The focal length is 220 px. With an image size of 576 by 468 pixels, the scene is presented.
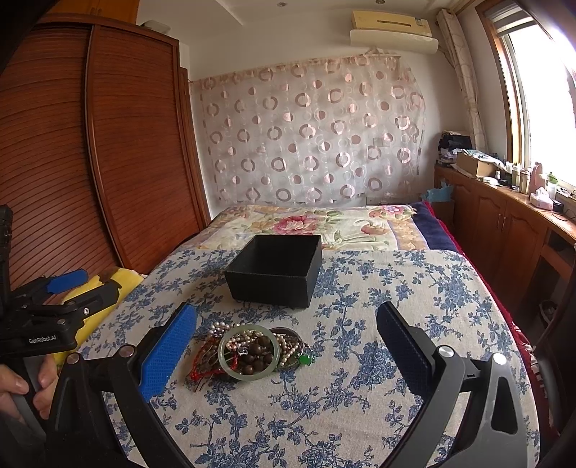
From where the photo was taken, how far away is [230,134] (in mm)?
2069

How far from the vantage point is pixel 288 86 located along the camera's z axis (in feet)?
5.747

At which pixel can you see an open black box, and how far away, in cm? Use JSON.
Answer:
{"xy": [275, 275], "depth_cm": 29.7}

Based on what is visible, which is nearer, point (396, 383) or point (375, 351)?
point (396, 383)

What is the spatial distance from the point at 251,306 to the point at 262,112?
211.7cm

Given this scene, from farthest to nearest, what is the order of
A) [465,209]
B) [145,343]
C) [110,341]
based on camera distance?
[465,209]
[110,341]
[145,343]

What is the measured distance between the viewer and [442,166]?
166.0 centimetres

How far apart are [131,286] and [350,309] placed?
2.216 ft

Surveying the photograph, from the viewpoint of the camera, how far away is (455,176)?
141.1cm

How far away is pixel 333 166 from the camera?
2043 millimetres

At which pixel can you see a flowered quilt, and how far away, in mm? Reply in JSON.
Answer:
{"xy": [317, 227], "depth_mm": 1272}

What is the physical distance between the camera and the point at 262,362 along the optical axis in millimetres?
226

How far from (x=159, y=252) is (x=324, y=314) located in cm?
110.0

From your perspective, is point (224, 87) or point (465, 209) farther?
point (224, 87)

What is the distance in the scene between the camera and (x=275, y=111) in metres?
1.895

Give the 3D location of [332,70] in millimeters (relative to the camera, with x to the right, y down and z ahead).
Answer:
(429, -1631, 1599)

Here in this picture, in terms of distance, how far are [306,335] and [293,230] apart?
1.031m

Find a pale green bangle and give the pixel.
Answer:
(225, 360)

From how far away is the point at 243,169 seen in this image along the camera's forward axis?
2.224 meters

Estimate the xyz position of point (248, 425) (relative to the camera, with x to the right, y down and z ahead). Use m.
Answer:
(-0.038, 0.182, 0.164)
